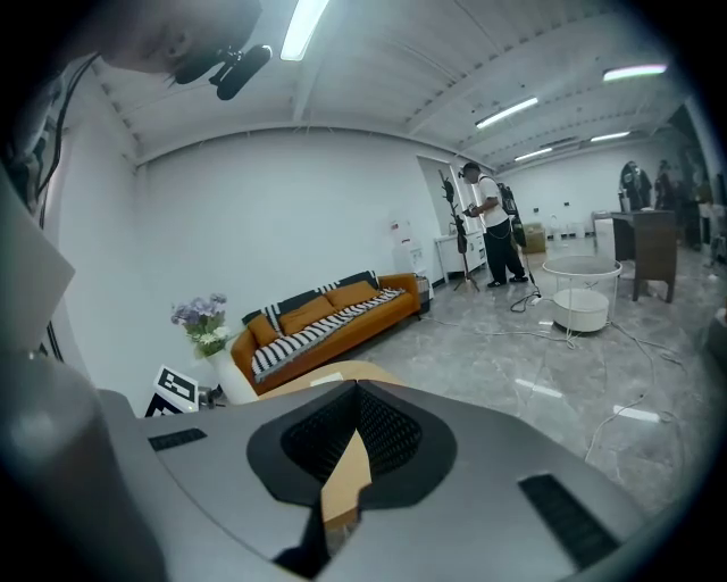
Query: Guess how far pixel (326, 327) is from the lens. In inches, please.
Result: 52.9
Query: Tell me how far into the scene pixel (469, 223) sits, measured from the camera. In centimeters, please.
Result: 337.8
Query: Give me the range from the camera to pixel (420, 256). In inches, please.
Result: 84.5
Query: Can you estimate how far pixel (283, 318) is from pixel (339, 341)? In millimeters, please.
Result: 653
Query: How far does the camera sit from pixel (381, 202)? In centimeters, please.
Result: 219.0
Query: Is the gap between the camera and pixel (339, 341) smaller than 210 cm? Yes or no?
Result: Yes
